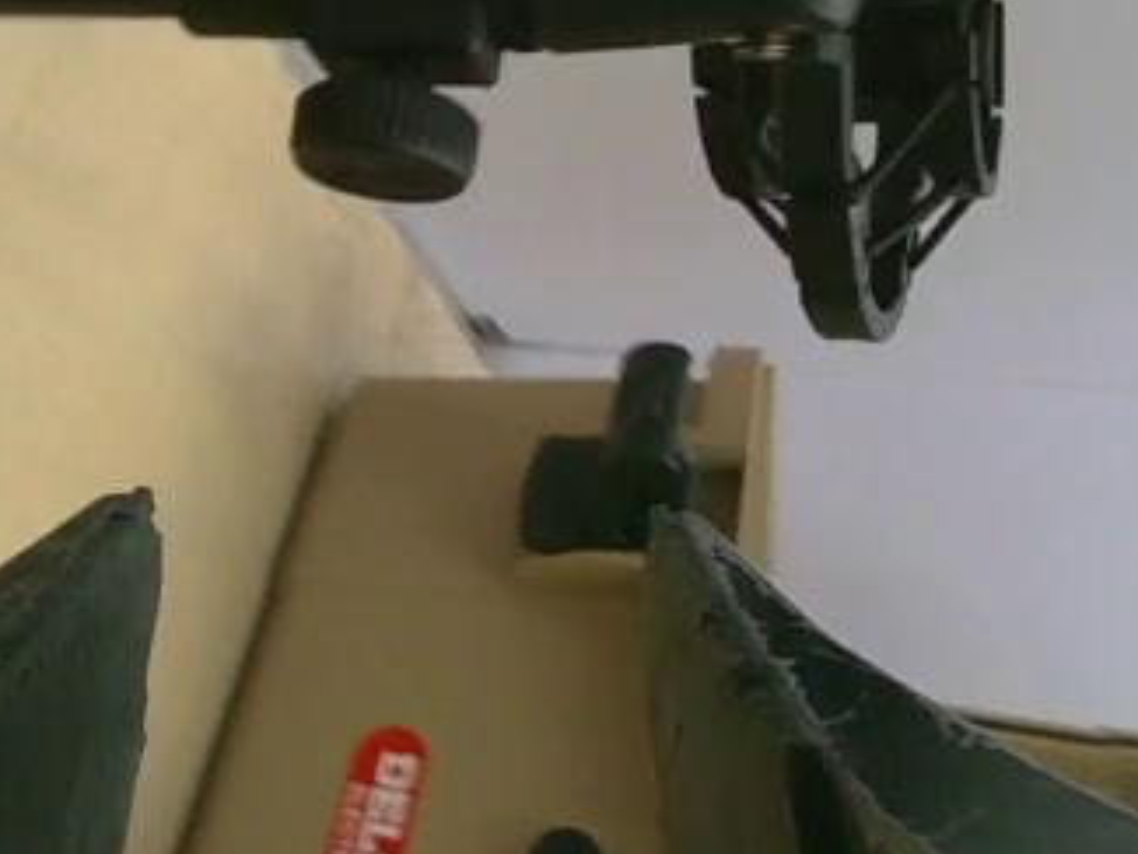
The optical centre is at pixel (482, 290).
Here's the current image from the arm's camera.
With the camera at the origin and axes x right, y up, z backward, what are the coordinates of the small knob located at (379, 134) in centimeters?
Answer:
[-1.2, 1.8, -17.3]
